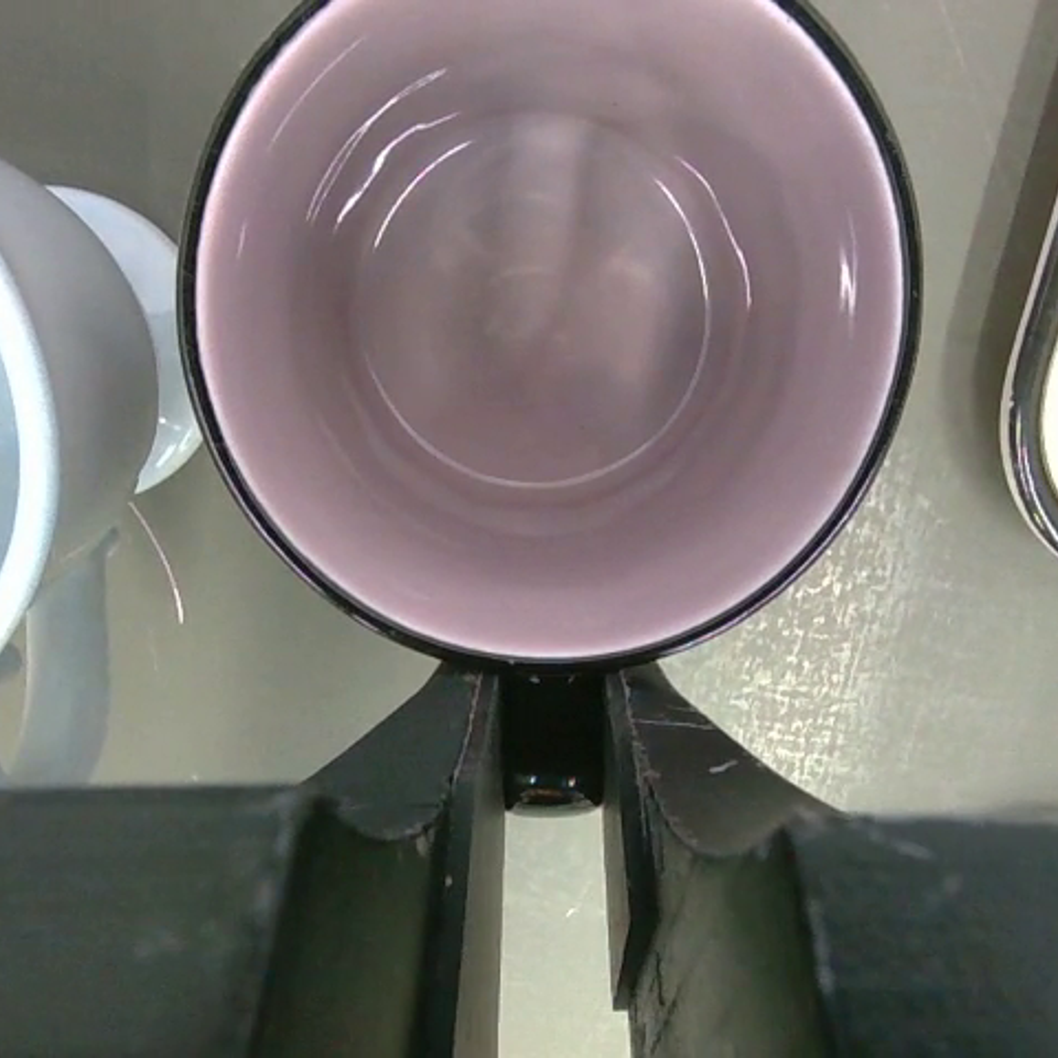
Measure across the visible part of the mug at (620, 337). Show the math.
Real size ~ 8.5 cm
Edges: (184, 337), (915, 337)
Size in pixels = 915 - 184 = 731 px
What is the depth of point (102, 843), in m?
0.033
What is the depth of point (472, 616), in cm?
11.2
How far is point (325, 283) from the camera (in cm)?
12.1
